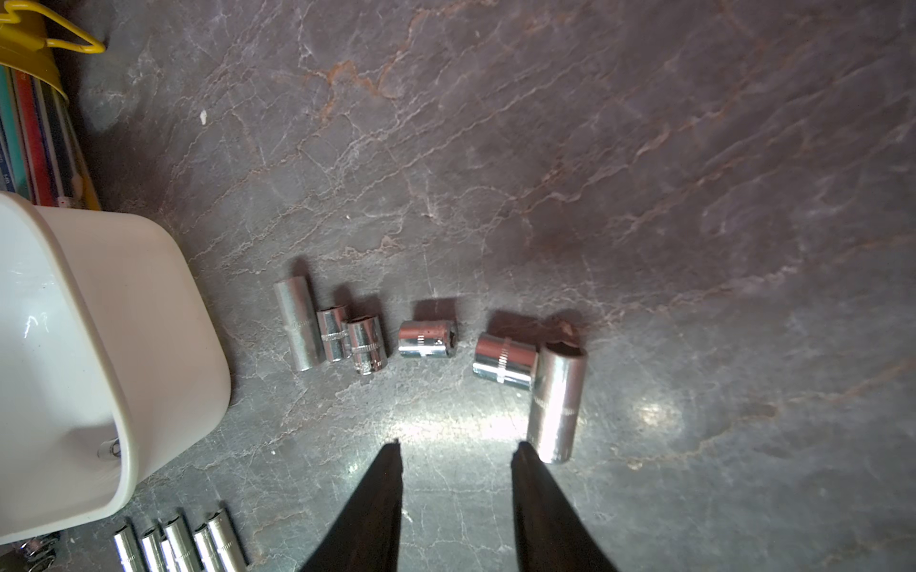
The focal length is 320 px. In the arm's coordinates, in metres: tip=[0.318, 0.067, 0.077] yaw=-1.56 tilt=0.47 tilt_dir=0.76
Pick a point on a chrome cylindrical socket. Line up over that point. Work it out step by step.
Chrome cylindrical socket: pixel (551, 418)
Going straight down, the gripper lands at: (499, 374)
Offset right in the picture ~ 0.025 m
Offset up in the picture ~ -0.008 m
Picture right, in the arm's axes = (cos(yaw), sin(yaw)) = (cos(-1.56), sin(-1.56)) = (0.011, -1.000)
Picture up, in the arm's axes = (-sin(yaw), cos(yaw)) = (1.000, 0.011)
Move = offset right * picture right + offset up * picture up = 0.025 * (0.011, -1.000) + (-0.008) * (1.000, 0.011) = (-0.008, -0.025) m
Goal = tip + move = (0.318, 0.067) + (-0.008, -0.025) = (0.310, 0.042) m
Distance to move = sqrt((-0.008)**2 + (-0.025)**2) = 0.026 m
Lined up before the move (within 0.02 m)? 0.026 >= 0.02, so no
